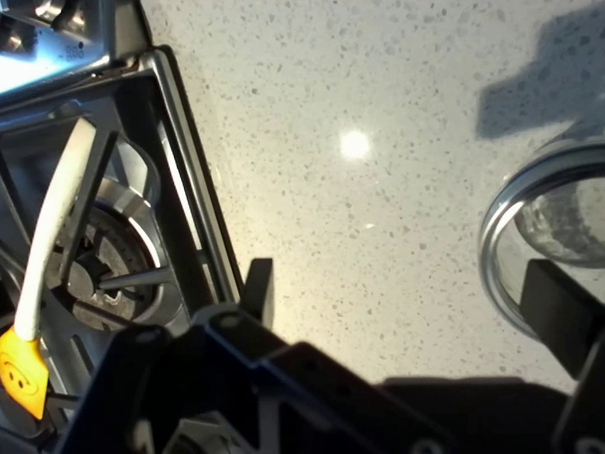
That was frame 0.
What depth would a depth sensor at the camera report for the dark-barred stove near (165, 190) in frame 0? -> About 29.6 centimeters.
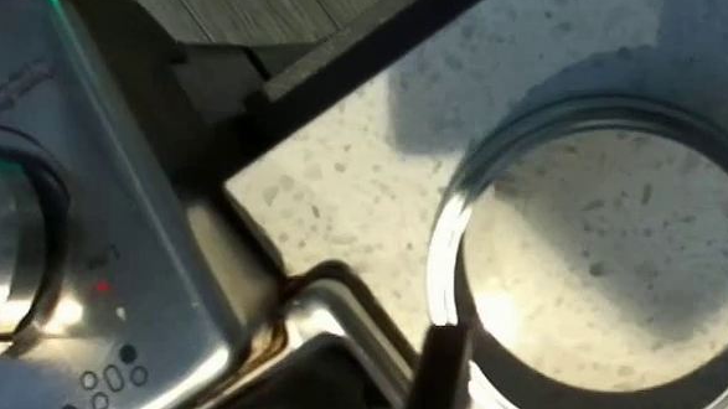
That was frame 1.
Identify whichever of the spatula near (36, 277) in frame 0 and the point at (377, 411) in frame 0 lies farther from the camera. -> It would be the spatula near (36, 277) in frame 0.
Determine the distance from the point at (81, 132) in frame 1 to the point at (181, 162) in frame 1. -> That's roughly 2.2 centimeters.
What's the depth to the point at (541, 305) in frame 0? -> Looks like 14.6 centimeters.
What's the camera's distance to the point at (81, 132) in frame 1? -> Somewhere near 22.7 centimeters.
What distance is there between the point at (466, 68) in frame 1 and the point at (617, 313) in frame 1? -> My estimate is 7.0 centimeters.
